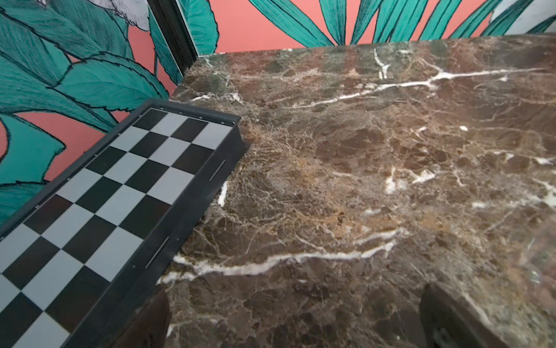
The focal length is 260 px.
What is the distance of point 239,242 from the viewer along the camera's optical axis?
0.211 metres

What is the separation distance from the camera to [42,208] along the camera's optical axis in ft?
0.720

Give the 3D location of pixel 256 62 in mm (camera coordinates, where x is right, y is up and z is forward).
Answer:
(-32, 158, 378)

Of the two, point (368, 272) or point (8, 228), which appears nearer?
point (368, 272)

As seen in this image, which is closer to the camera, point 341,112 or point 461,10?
point 341,112

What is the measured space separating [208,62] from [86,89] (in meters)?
0.166

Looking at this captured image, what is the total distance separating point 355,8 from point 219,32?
0.223 metres

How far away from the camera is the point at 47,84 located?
0.872ft

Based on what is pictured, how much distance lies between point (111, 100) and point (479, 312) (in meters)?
0.414

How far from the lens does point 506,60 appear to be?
0.279 m

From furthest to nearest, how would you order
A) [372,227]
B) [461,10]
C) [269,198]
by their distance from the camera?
[461,10] > [269,198] > [372,227]

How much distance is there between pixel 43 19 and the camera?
25.7cm

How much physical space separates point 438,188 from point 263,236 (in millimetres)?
145

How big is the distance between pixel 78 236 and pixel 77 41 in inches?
8.61

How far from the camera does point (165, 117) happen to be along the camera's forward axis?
0.267 metres

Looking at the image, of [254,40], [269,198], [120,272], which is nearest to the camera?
[120,272]

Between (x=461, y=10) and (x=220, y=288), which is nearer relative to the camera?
(x=220, y=288)

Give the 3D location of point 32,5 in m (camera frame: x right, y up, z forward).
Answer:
(-0.234, 0.151, 0.247)

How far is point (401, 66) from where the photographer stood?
309 mm

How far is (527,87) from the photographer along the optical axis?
248mm

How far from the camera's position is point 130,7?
35.3cm

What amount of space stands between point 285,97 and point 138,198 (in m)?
0.190

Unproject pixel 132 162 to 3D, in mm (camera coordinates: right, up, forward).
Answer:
(-127, 11, 235)
